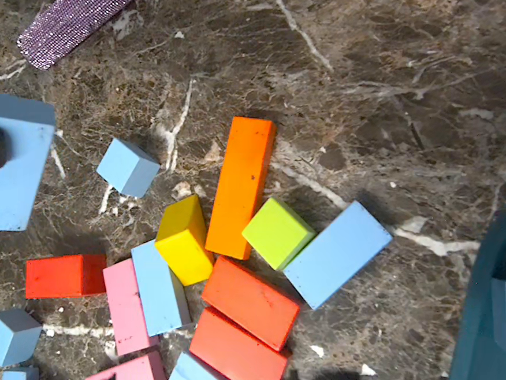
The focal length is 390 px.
The blue cube @ (126, 167): how wide, in millimetres? Number only.
41
